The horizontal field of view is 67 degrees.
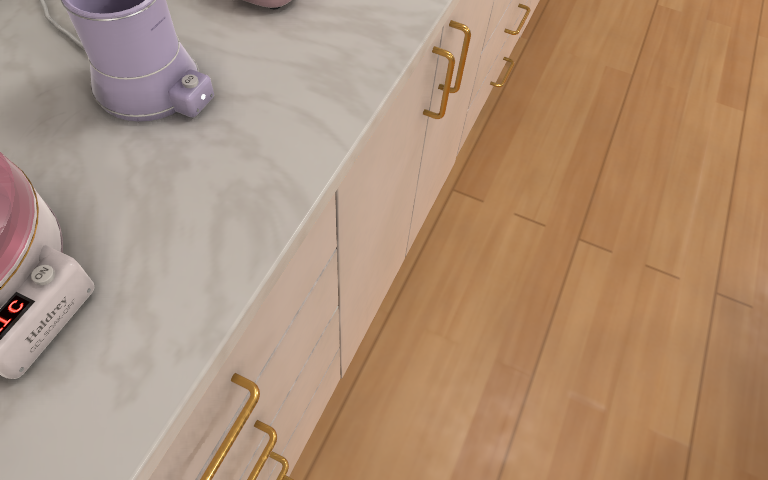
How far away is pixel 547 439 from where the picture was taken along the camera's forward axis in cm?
132.3

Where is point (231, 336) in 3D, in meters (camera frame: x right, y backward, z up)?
(-0.134, -0.512, -0.085)

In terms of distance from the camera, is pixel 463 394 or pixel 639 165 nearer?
pixel 463 394

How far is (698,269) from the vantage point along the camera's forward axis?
159.3 cm

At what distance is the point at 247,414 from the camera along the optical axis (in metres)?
0.594

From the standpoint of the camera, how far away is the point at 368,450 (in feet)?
4.230

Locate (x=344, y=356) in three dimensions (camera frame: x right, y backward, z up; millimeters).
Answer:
(-81, -1196, -240)

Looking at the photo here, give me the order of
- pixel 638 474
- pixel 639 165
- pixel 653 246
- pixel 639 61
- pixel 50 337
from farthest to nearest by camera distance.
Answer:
pixel 639 61
pixel 639 165
pixel 653 246
pixel 638 474
pixel 50 337

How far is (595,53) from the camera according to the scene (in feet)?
6.759

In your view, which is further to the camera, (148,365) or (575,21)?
(575,21)

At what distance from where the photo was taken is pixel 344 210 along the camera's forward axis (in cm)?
76.7

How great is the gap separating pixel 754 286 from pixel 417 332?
934 millimetres

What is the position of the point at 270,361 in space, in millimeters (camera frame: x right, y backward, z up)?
(-141, -722, -151)

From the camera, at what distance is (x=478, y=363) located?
1.413m

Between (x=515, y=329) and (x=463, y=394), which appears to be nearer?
(x=463, y=394)

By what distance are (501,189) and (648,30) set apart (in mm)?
992

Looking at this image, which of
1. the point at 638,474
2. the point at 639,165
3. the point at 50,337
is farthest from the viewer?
the point at 639,165

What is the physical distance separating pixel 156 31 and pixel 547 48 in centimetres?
175.5

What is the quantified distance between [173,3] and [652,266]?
4.482ft

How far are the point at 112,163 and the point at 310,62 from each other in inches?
10.02

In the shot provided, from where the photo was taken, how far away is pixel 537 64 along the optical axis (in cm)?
201.2

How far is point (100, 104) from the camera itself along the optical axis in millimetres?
629

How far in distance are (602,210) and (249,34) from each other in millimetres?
1265
